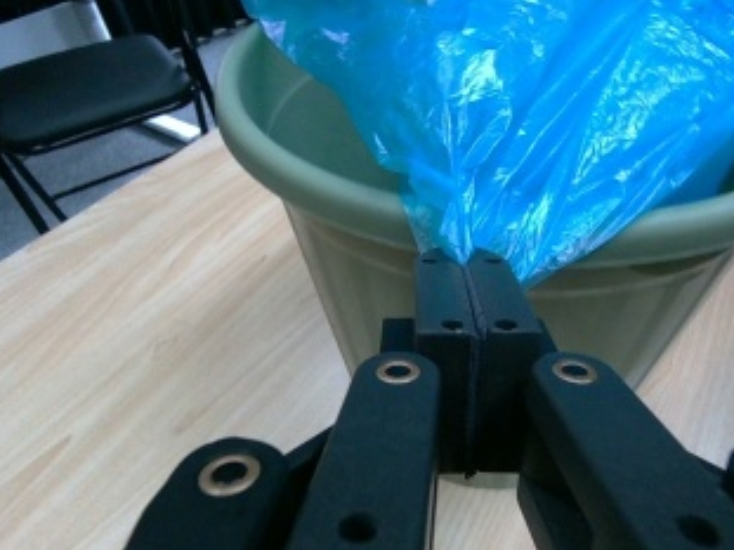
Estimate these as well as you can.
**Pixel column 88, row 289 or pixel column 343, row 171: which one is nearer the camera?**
Pixel column 343, row 171.

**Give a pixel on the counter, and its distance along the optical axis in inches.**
column 121, row 345, 14.4 inches

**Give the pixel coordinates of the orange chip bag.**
Not in view.

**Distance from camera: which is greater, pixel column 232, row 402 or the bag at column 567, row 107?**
Pixel column 232, row 402.

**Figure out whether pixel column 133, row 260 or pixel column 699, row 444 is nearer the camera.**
Pixel column 699, row 444.

